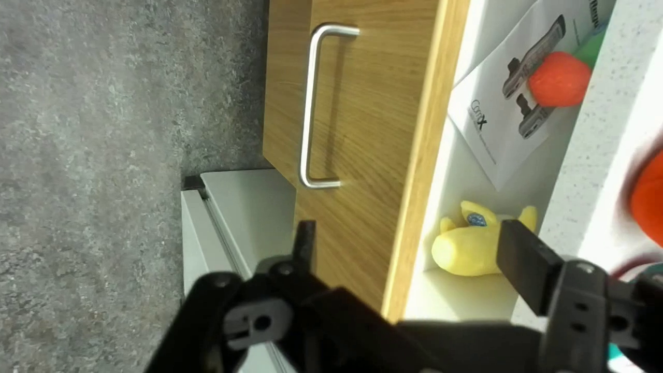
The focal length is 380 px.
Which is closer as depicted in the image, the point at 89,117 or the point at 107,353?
the point at 89,117

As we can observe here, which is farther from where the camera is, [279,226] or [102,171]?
[102,171]

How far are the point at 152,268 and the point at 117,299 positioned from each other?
118mm

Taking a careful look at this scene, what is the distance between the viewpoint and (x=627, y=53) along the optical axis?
0.687 ft

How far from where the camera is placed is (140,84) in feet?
2.87

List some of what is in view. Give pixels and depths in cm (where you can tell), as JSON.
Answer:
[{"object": "top drawer", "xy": [463, 178], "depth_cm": 38.6}, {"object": "yellow toy", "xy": [466, 253], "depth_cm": 36.6}, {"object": "printed sheet", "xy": [497, 134], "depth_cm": 38.6}, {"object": "metal handle", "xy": [310, 103]}]

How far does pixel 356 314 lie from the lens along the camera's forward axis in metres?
0.09

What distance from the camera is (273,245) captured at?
67.5 centimetres

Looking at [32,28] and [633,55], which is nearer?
[633,55]

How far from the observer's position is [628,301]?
0.11 m

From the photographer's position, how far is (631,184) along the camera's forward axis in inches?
9.15

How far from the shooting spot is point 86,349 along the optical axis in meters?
1.01

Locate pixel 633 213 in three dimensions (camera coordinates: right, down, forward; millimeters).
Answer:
(184, 16, 232)

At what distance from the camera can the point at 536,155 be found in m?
0.42

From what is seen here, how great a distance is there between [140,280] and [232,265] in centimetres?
54.1

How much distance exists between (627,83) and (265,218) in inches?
25.19

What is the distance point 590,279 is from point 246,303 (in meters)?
0.10

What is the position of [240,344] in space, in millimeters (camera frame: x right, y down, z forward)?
(-28, 47, 114)
